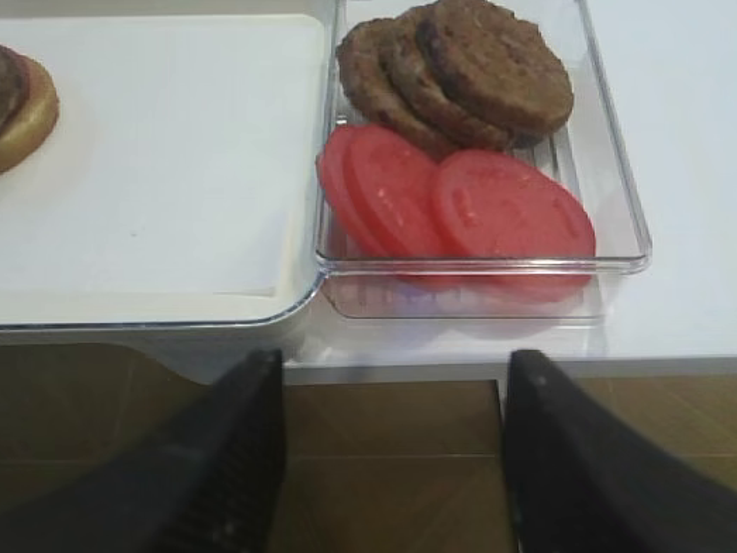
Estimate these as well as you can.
(1) Report fingertip-to-round brown meat patty at (492, 61) range.
Solution: 0.255 m
(2) Tell me the end-effector-frame translation to the red slice at (331, 160).
Solution: left by 0.025 m, up by 0.001 m and forward by 0.174 m
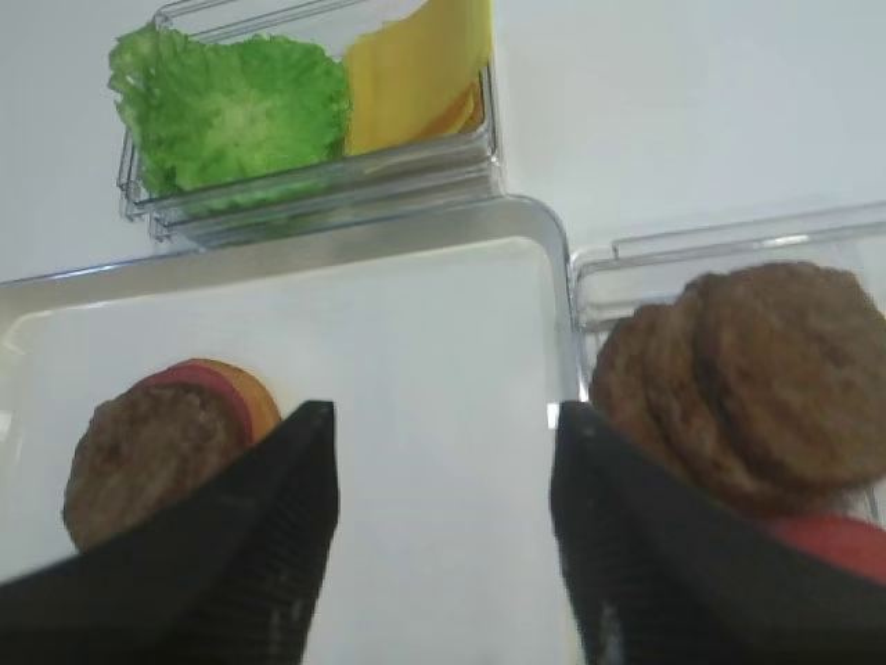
(3) Report fingertip-to-red slice at (847, 543) range.
Solution: 0.204 m
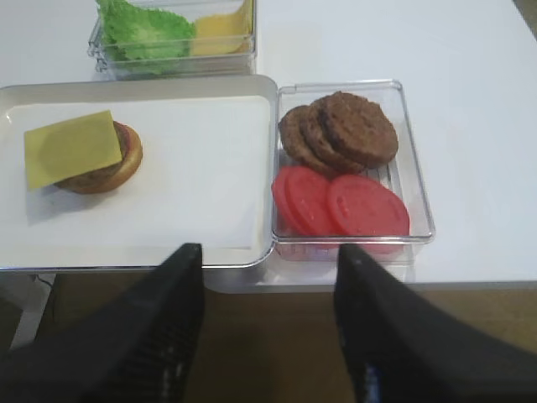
(4) Report fingertip-to-red slice at (306, 186) range.
Solution: 0.253 m
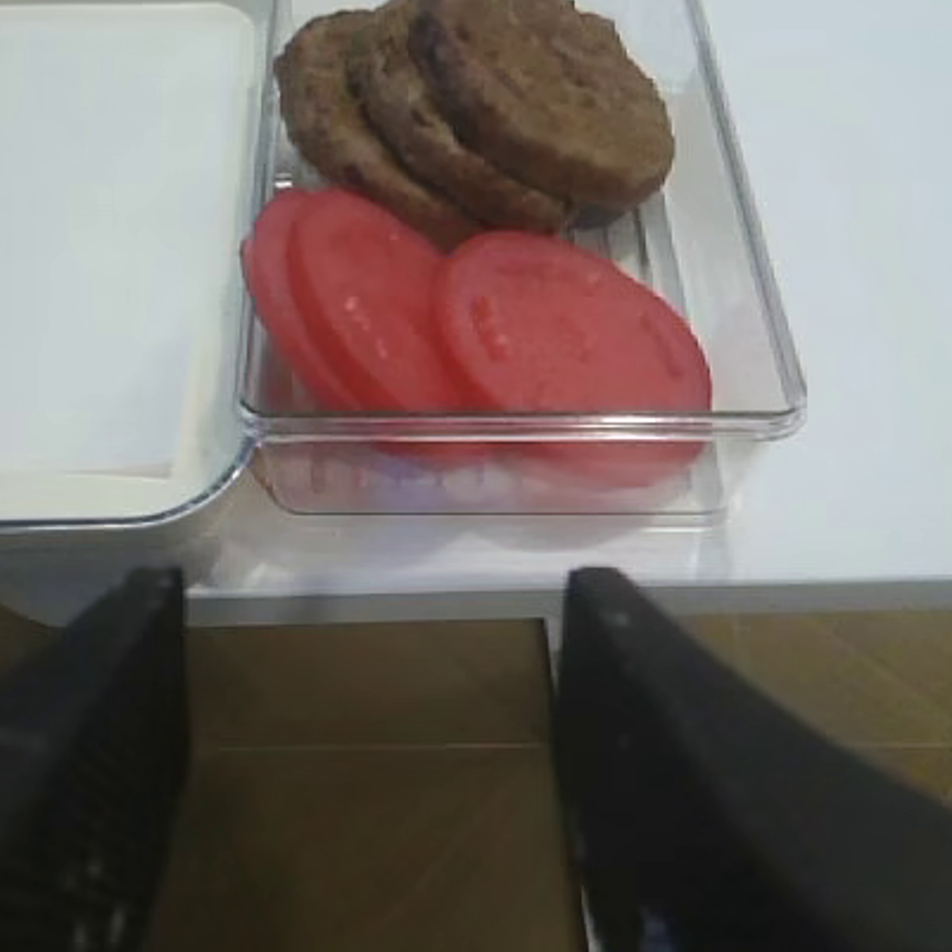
(5) Report fingertip-to-red slice at (267, 269) range.
Solution: 0.170 m
